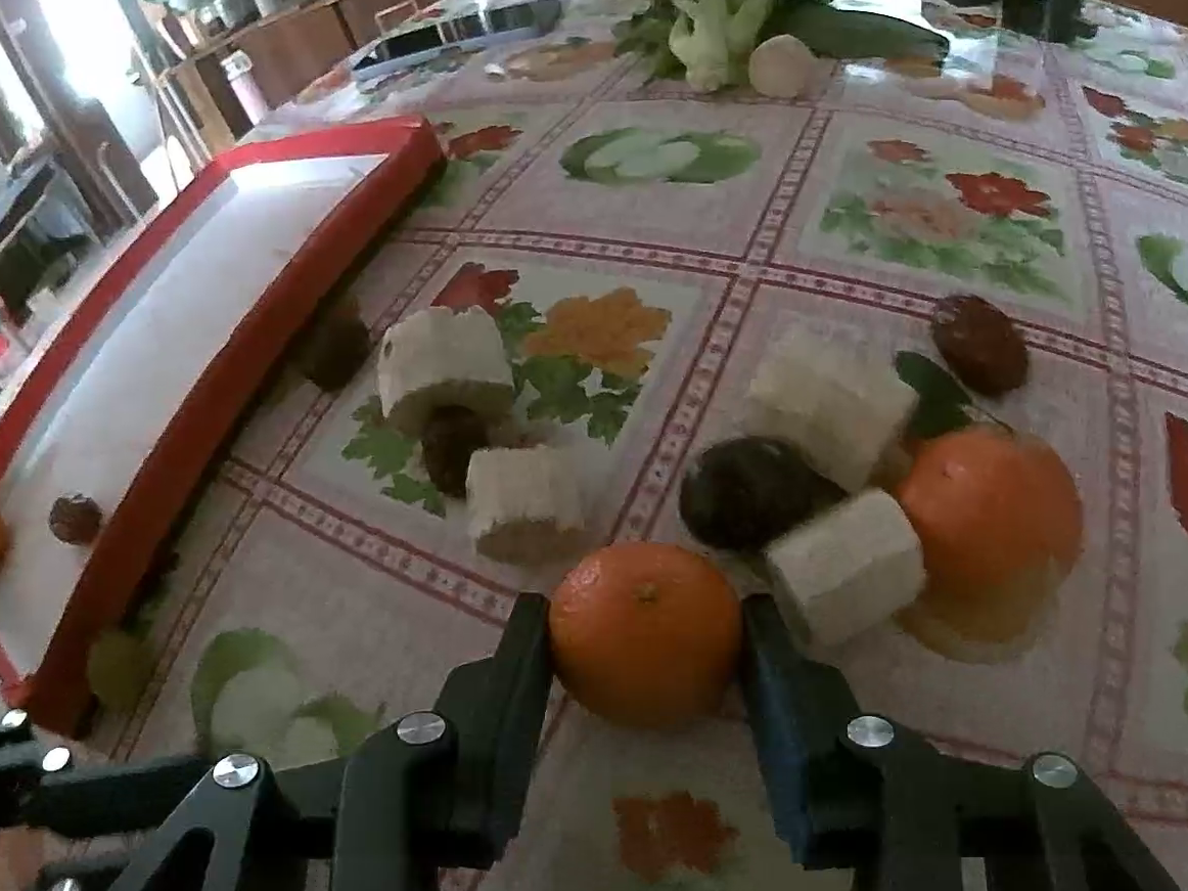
Compared with the orange at (x=645, y=618), is the small dark fruit at (x=452, y=434) down or up in the picture?
Options: down | up
Answer:
up
Direction check: does moving the orange at (x=645, y=618) to the small dark fruit at (x=452, y=434) mean going left or right in the image?
Options: left | right
Answer:
left
Compared with 0.02 metres, is the orange at (x=645, y=618) wider?
Options: Yes | No
Answer:
Yes
